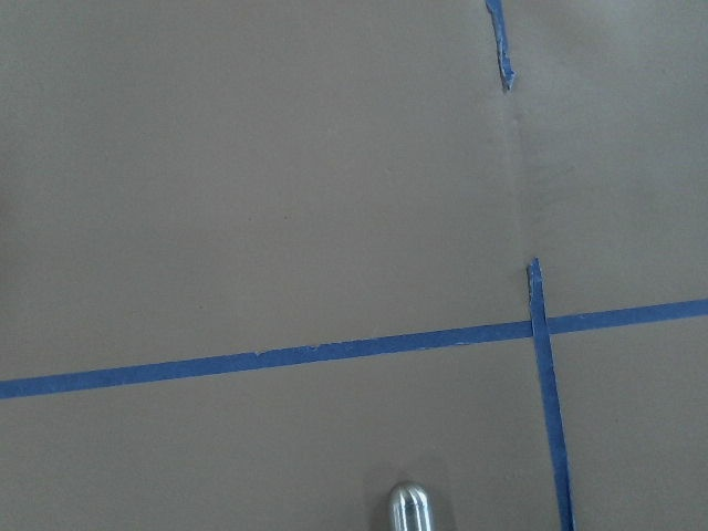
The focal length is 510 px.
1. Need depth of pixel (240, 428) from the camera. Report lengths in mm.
291 mm.
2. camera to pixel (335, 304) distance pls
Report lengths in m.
0.302 m.
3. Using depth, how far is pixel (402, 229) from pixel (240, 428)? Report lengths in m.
0.148 m.
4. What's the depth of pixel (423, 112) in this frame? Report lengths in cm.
31.7 cm.
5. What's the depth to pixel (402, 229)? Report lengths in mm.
308 mm.
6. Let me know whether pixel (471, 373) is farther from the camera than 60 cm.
No.
